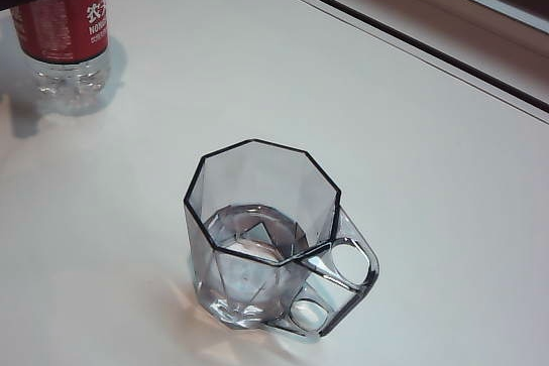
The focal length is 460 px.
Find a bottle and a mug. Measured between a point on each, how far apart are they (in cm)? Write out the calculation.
Bottle: at (61, 28), depth ≈ 30.2 cm
Mug: at (267, 220), depth ≈ 29.9 cm
Offset across the image ≈ 18.5 cm
Depth offset = 30.2 - 29.9 = 0.3 cm
Distance = sqrt(offset across the image^2 + depth offset^2) = sqrt(18.5^2 + 0.3^2) = 18.5 cm
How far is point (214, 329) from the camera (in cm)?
29.2
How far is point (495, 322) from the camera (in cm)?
31.2
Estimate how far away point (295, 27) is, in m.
0.49
